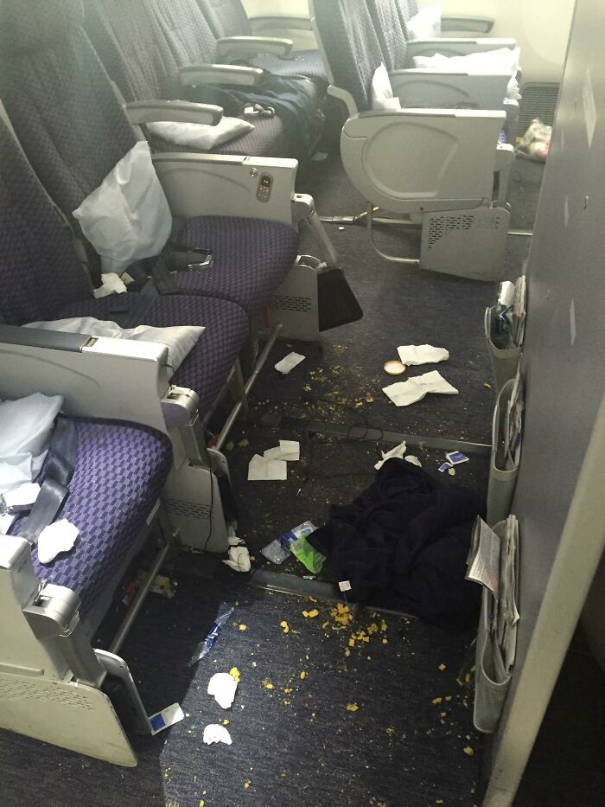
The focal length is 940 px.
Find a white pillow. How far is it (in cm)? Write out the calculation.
Location: (141, 334)
Endpoints: (25, 325), (194, 342)
Apparent size = √((194 - 25)² + (342 - 325)²) = 170 px
Real size ≈ 35.7 cm
Depth = focal length × real size / apparent size = 940 × 35.7 / 170 = 197.4 cm
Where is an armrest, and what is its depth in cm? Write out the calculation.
Location: (422, 157)
Endpoints: (342, 157), (493, 157)
Apparent size = 493 - 342 = 151 px
Real size ≈ 44.7 cm
Depth = focal length × real size / apparent size = 940 × 44.7 / 151 = 278.3 cm
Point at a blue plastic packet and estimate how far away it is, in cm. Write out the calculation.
Location: (212, 634)
Endpoints: (191, 666), (232, 605)
Apparent size = √((232 - 191)² + (666 - 605)²) = 73 px
Real size ≈ 14.9 cm
Depth = focal length × real size / apparent size = 940 × 14.9 / 73 = 191.9 cm
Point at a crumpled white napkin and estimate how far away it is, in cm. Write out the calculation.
Location: (418, 388)
Endpoints: (385, 393), (455, 387)
Apparent size = √((455 - 385)² + (393 - 387)²) = 70 px
Real size ≈ 18.7 cm
Depth = focal length × real size / apparent size = 940 × 18.7 / 70 = 251.1 cm
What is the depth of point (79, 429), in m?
1.84
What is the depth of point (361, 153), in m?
2.84
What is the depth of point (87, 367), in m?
1.81
